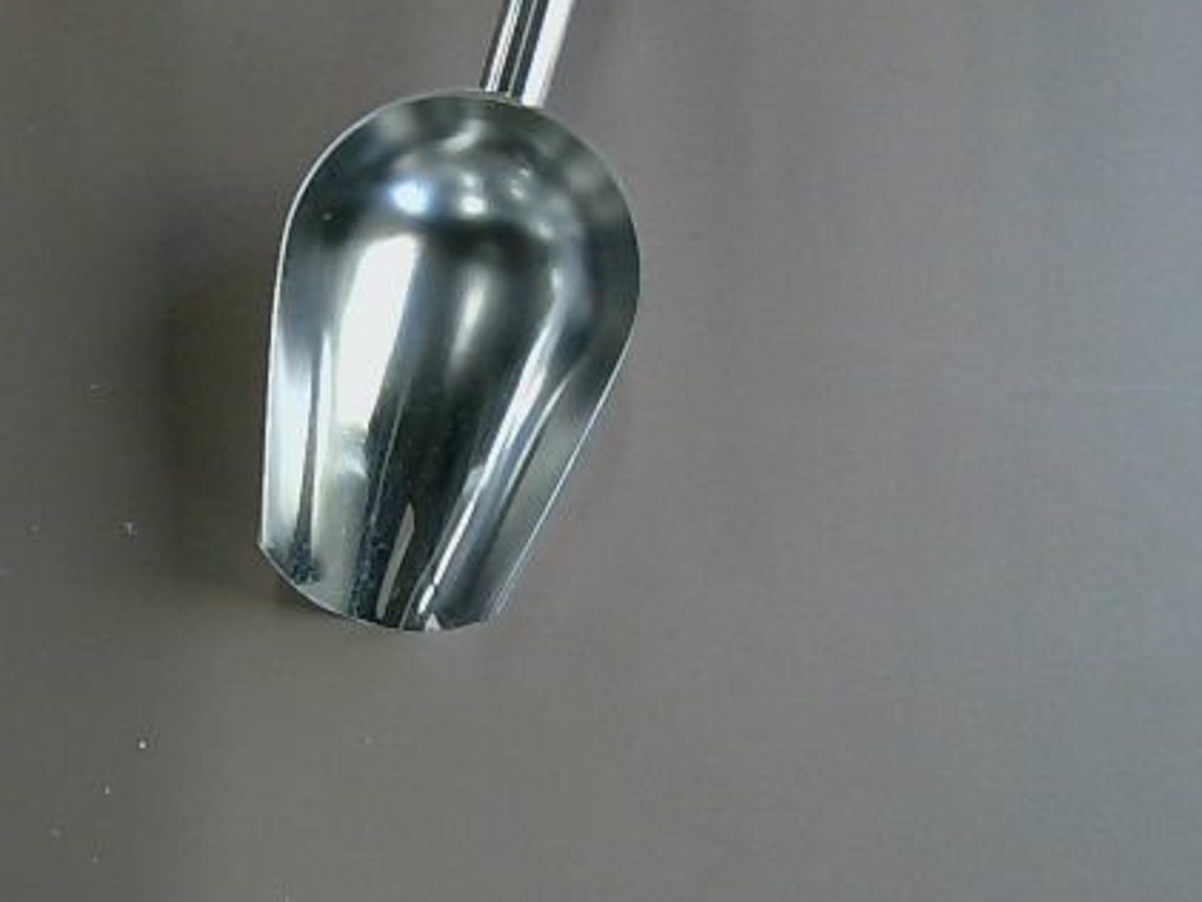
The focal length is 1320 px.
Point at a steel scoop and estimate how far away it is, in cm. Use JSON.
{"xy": [458, 278], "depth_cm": 36.7}
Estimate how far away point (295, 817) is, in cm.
38.1
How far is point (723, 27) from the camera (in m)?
0.395
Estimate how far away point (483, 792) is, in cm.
38.3
